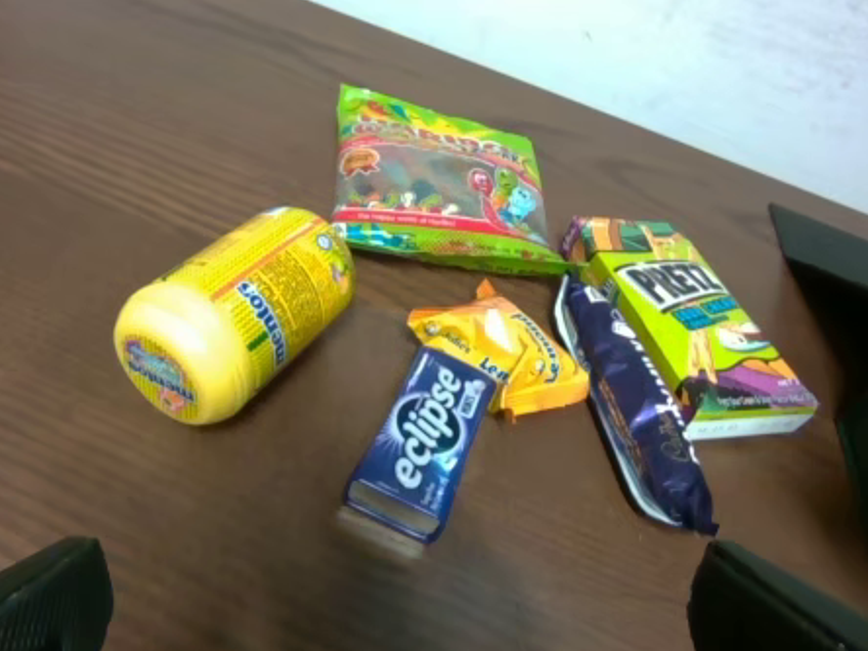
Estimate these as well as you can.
### After a horizontal flip of this frame, like a selfie preview, where would the box located at 745,397 appear: left or right?
a) left
b) right
a) left

### Drag the box located at 745,397 horizontally toward the nearest side edge of the frame. Which of its sides is at the front, left or right?
a) left
b) right
b) right

